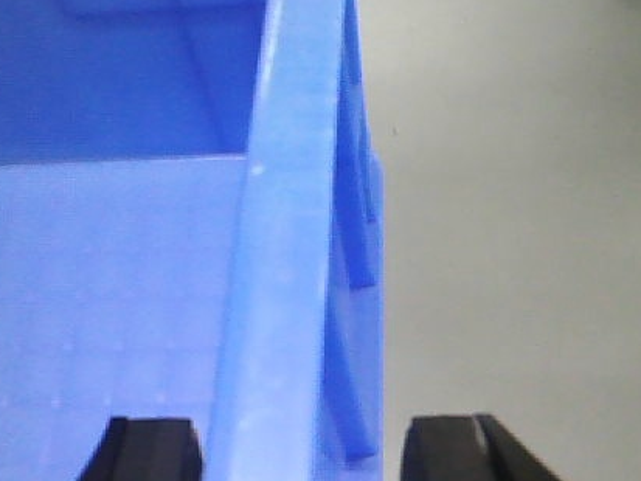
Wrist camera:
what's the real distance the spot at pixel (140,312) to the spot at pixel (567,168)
Straight line: 90.7 centimeters.
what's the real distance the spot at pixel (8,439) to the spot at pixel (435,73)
Straight line: 111.6 centimeters.
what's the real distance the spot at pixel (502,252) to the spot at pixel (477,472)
Straight line: 102.0 centimeters.
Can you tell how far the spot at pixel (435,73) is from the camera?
Roughly 129.4 centimeters from the viewpoint.
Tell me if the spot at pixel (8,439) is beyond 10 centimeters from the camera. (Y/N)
Y
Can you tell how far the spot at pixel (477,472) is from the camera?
9.8 centimeters from the camera.
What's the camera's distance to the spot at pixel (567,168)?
It's 111.1 centimeters away.
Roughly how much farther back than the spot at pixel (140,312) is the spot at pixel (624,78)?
The spot at pixel (624,78) is 83.8 centimeters farther back.
